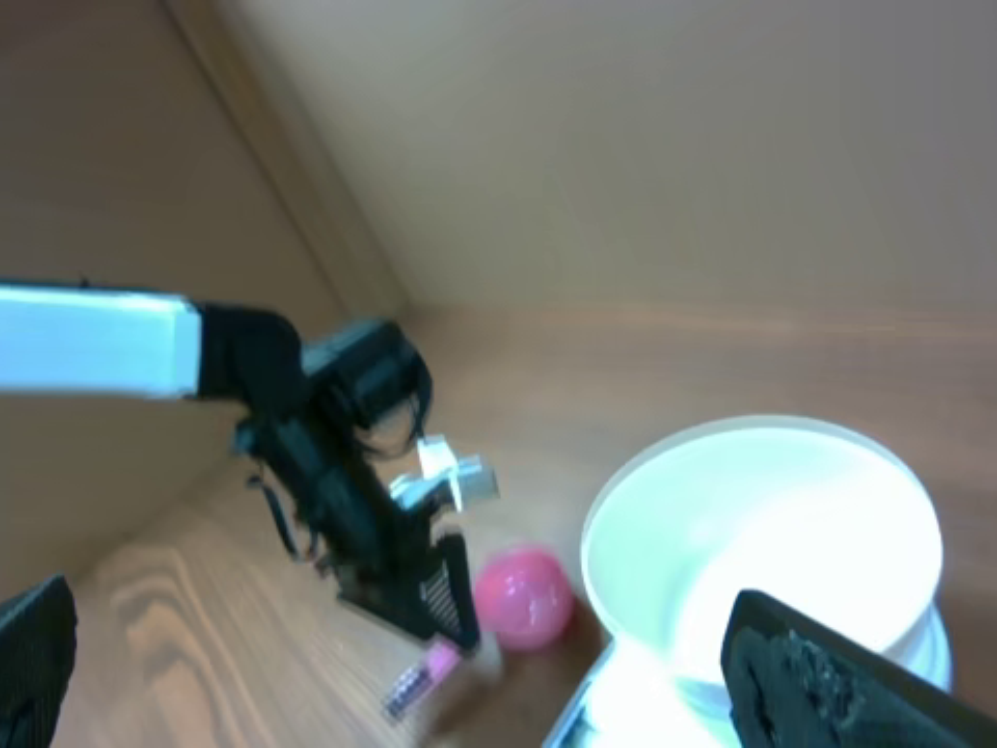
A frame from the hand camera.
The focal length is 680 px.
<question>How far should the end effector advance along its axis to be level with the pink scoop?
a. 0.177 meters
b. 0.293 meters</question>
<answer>b.</answer>
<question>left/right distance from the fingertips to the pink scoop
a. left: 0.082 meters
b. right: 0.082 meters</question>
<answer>b.</answer>
